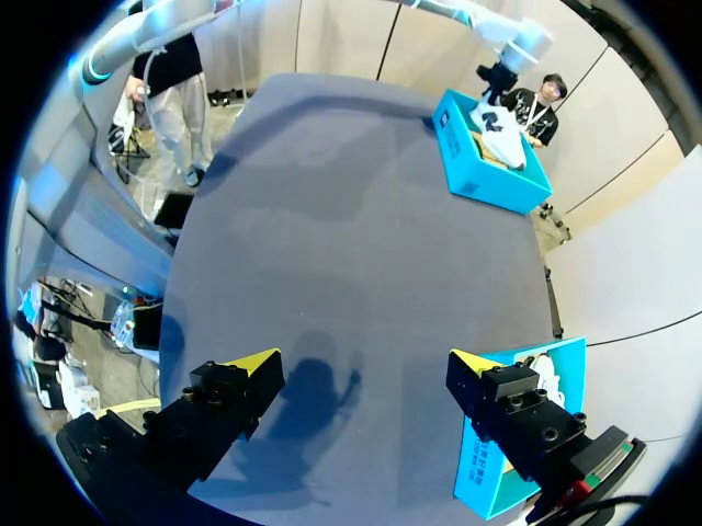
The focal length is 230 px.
Q1. What depth does the camera see the surface at (x=305, y=415) at, in inches? Tell me briefly.
A1. Looks like 13.4 in.

Q2. Camera distance of the surface at (x=428, y=388), in inches? Tell me briefly.
A2. It's about 15.6 in away.

Q3. Estimate the depth separation of the surface at (x=406, y=73) relative to the surface at (x=329, y=409). Measure in inches. Tell me briefly.
A3. The surface at (x=406, y=73) sits 35.2 in further back.

Q4. In terms of distance to the camera, which is greater: the surface at (x=285, y=370) or the surface at (x=397, y=302)? Tell me briefly.
A4. I'd go with the surface at (x=397, y=302).

Q5. How far apart, point to point, are the surface at (x=428, y=388) and the surface at (x=406, y=73), in inches? Tell me briefly.
A5. It's about 75.1 in.

Q6. What's the camera depth reading for the surface at (x=364, y=284), in inches? Tell me briefly.
A6. Depth: 17.3 in.

Q7. Judging from the image, how far is the surface at (x=285, y=370) from the surface at (x=329, y=409), in inches? Tell me briefly.
A7. About 4.1 in, straight-line.

